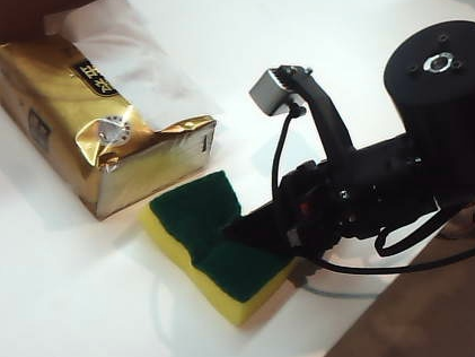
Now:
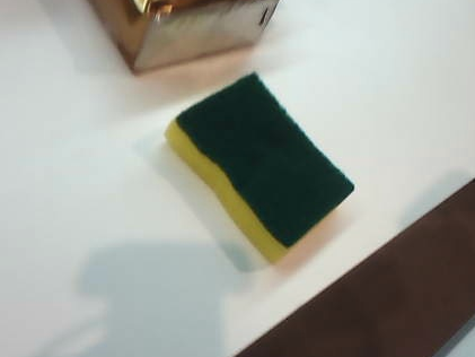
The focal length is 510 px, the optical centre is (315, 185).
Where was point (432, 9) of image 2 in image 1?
[364, 98]
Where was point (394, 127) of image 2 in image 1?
hidden
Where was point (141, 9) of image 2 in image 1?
[92, 164]
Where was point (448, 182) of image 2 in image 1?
hidden
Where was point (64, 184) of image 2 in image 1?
[46, 332]
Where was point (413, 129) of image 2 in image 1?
hidden
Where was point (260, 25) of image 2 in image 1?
[203, 151]
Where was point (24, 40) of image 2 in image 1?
out of view
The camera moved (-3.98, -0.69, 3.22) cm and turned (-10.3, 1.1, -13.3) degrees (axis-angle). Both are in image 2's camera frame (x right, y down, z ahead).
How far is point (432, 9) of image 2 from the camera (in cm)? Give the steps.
Match in image 1: (364, 98)
Lens distortion: small
Corrected for the turn = (364, 98) rotated by (10.3, -1.1, 13.3) degrees = (387, 14)
Disparity in x = 387 - 432 = -45 px
Pixels from centre = 387 - 315 = 72 px
Depth = (focal length · move right - pixels from centre · move ahead) / disparity = (510 · (-3.98) - 72 · 3.22) / (-45) = (-2029.8 - 231.84) / (-45) = -2261.64 / (-45) = 50.3 cm
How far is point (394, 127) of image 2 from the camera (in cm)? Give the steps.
Match in image 1: hidden, so can't triangulate
Estimated depth ≈ 41.3 cm
